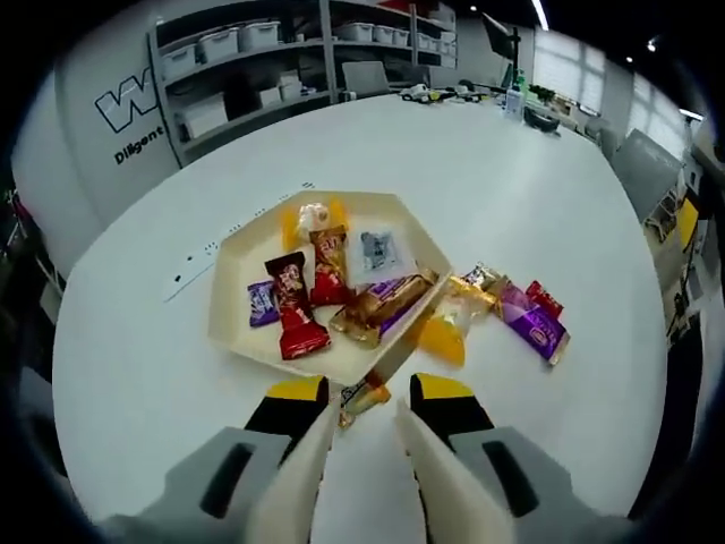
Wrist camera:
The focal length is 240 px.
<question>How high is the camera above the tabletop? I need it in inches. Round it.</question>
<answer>It's 7 inches up.</answer>
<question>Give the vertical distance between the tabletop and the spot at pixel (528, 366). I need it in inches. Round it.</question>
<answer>It's 0 inches up.</answer>
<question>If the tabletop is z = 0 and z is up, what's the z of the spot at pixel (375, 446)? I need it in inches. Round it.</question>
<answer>Its height is 0 inches.</answer>
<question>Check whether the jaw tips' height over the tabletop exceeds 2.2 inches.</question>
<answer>no</answer>
